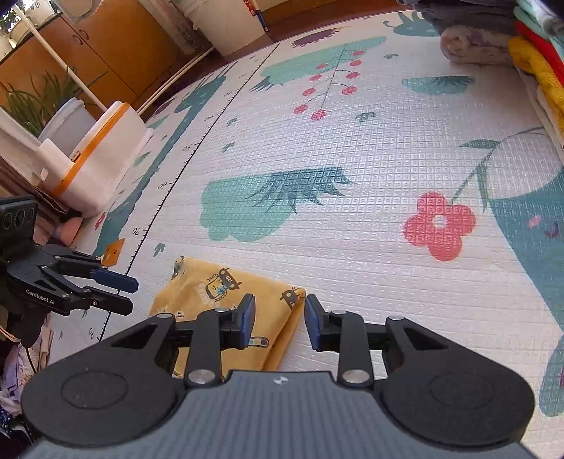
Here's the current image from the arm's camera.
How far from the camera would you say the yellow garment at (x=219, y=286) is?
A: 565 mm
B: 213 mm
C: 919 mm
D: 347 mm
B: 213 mm
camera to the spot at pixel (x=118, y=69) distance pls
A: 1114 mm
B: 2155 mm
A: 1114 mm
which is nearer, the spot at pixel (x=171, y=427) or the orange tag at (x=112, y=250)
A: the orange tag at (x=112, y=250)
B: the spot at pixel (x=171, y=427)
B: the spot at pixel (x=171, y=427)
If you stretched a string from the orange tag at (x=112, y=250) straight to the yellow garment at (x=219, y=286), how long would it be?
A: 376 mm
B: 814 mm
A: 376 mm
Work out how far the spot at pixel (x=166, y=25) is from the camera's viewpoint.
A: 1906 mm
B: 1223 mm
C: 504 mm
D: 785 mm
B: 1223 mm
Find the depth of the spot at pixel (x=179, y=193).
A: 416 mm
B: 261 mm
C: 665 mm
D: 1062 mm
A: 416 mm
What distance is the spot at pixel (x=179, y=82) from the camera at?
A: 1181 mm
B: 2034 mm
A: 1181 mm
